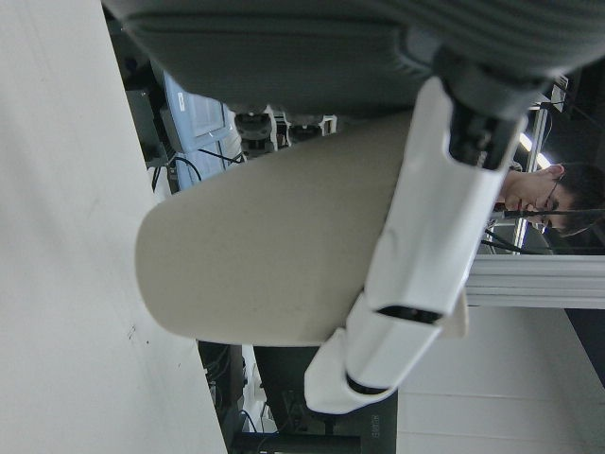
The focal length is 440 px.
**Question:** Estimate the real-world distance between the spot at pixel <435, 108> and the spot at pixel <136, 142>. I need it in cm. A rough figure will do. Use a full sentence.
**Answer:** The distance separating the spot at pixel <435, 108> and the spot at pixel <136, 142> is roughly 51cm.

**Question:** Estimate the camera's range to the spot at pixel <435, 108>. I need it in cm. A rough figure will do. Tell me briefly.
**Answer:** The depth of the spot at pixel <435, 108> is 7cm.

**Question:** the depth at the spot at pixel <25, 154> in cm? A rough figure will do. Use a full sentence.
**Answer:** Looking through the camera, the spot at pixel <25, 154> is about 36cm away.

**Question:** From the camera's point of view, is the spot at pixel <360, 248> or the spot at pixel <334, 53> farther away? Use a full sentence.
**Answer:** Between the spot at pixel <334, 53> and the spot at pixel <360, 248>, the more distant from the lens is the spot at pixel <360, 248>.

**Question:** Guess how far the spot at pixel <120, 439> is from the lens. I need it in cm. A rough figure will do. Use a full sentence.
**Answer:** The image puts the spot at pixel <120, 439> at a depth of 50cm.

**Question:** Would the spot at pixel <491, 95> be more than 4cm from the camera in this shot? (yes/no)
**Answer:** Yes.

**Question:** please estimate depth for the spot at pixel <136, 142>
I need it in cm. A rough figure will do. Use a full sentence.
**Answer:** Measured from the camera, the spot at pixel <136, 142> is 52cm away.

